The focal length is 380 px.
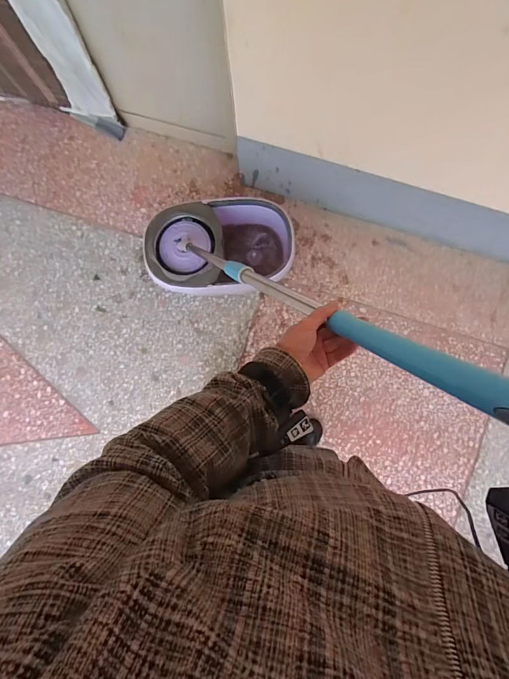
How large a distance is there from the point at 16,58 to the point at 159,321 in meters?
0.88

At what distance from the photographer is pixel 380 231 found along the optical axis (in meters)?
1.36

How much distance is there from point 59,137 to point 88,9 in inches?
20.58

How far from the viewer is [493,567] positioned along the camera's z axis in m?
0.23

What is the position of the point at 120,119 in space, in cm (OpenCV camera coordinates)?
(-46.9, -76.4, 133.8)

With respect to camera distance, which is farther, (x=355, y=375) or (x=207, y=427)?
(x=355, y=375)

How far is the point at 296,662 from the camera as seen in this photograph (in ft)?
0.46

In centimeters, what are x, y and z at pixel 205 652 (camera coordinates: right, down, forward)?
(-1.8, 11.4, 13.2)

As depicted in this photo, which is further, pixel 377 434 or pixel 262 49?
pixel 377 434

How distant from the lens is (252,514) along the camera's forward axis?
0.21 m

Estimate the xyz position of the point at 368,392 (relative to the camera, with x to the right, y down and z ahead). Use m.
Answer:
(0.394, 0.187, 1.321)

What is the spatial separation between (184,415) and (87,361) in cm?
108.2

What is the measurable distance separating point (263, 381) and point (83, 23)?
1.12 m

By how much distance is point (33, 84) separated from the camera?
123.6cm

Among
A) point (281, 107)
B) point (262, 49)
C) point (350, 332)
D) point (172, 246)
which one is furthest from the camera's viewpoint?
point (172, 246)

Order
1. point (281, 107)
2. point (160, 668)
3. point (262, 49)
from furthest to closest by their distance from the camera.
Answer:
1. point (281, 107)
2. point (262, 49)
3. point (160, 668)

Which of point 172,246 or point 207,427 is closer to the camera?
point 207,427

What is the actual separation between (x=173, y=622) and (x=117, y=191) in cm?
145.4

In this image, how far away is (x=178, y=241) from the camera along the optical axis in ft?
3.70

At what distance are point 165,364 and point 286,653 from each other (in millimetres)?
1219

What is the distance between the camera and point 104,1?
2.994 ft

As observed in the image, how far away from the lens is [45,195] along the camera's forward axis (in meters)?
1.37

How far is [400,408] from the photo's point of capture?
1315 mm
